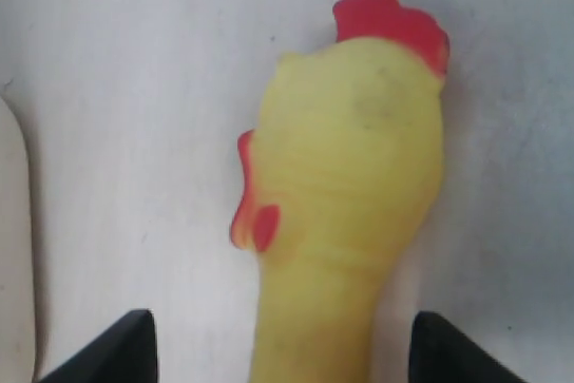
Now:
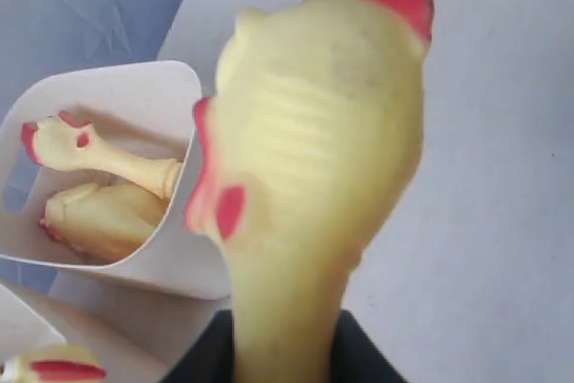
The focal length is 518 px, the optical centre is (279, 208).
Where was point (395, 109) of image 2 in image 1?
moved
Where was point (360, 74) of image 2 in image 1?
moved
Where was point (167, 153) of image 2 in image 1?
out of view
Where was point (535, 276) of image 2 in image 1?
out of view
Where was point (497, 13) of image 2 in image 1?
out of view
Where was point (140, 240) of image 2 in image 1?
out of view
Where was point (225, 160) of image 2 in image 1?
moved
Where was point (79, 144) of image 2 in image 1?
out of view
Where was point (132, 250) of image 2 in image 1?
out of view
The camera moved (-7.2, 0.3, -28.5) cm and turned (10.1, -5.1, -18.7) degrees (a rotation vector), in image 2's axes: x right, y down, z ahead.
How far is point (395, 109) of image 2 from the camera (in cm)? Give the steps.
In image 1: it moved, so can't triangulate
Depth ≈ 9.5 cm
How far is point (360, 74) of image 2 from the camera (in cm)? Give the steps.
In image 1: it moved, so can't triangulate
Depth ≈ 9.4 cm
